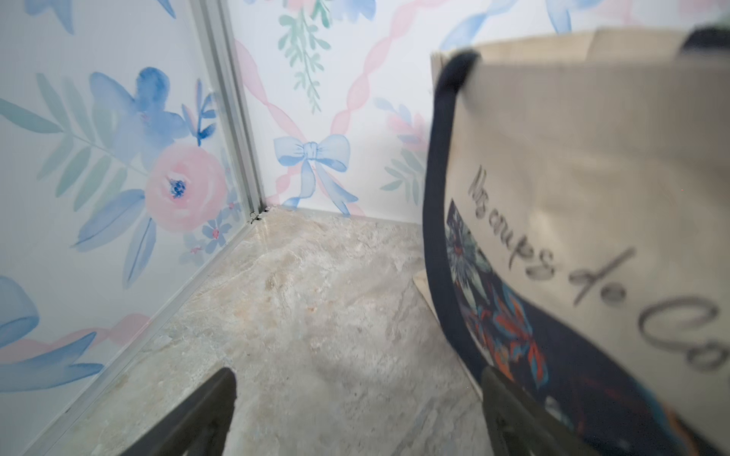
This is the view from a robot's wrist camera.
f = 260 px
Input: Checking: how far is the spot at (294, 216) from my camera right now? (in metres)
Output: It's roughly 0.464 m from the lens.
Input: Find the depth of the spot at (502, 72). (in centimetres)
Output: Around 11.7 cm.
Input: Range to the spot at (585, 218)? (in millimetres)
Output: Approximately 102 mm.
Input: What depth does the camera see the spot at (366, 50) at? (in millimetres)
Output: Approximately 360 mm.
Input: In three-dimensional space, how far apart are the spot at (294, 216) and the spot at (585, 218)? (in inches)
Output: Roughly 16.5 in in a straight line.
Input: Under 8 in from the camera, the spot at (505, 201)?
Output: Yep.
